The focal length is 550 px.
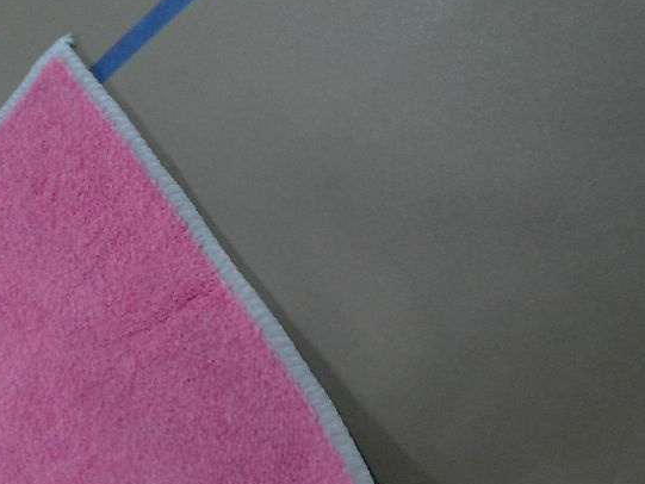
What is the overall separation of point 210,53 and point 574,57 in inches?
4.93

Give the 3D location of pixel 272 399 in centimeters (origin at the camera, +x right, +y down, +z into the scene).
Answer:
(-1.6, 5.2, 17.9)

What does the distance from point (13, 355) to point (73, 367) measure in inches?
1.27

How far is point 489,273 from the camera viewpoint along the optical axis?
0.161m

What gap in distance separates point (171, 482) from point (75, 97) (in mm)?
155

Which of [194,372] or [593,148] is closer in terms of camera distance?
[593,148]

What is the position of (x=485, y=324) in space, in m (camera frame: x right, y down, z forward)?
(0.048, 0.024, 0.160)

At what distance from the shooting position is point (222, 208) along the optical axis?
0.198 meters

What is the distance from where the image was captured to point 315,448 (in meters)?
0.172

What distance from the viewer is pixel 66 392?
211 mm

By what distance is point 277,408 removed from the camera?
17.8 centimetres

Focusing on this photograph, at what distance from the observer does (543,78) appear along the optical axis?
0.162 meters

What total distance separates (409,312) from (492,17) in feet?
0.310

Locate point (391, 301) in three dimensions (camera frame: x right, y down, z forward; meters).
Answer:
(0.022, 0.018, 0.171)

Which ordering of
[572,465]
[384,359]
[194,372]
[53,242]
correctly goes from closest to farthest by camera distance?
[572,465] < [384,359] < [194,372] < [53,242]

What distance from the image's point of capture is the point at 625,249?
14.8cm

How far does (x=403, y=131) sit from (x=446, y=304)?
0.185 feet

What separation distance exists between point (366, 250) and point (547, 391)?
6.7 cm

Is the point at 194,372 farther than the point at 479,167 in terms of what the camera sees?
Yes

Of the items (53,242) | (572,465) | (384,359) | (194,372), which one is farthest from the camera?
(53,242)

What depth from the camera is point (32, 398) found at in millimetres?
217

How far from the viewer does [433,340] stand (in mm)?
165

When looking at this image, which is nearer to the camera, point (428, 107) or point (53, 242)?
point (428, 107)
